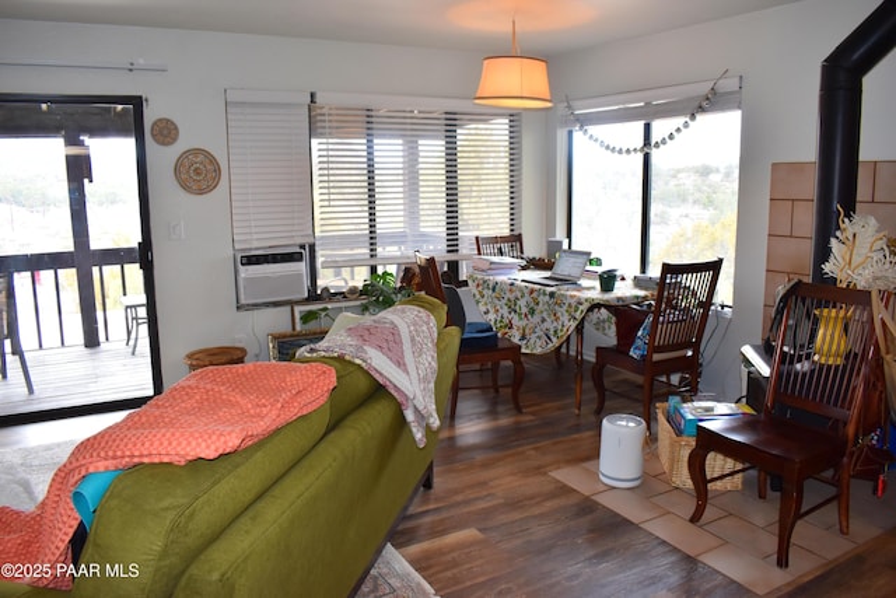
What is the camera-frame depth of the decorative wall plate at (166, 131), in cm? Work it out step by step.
Opposite edges: (149, 131), (179, 131)
Physical size parallel to the image plane ≈ 19.5 cm
Apparent size = 179 − 149 = 30 px
Focal length ≈ 710 px
Depth = focal length × physical size ÷ apparent size = 710 × 19.5 ÷ 30 = 461.5 cm
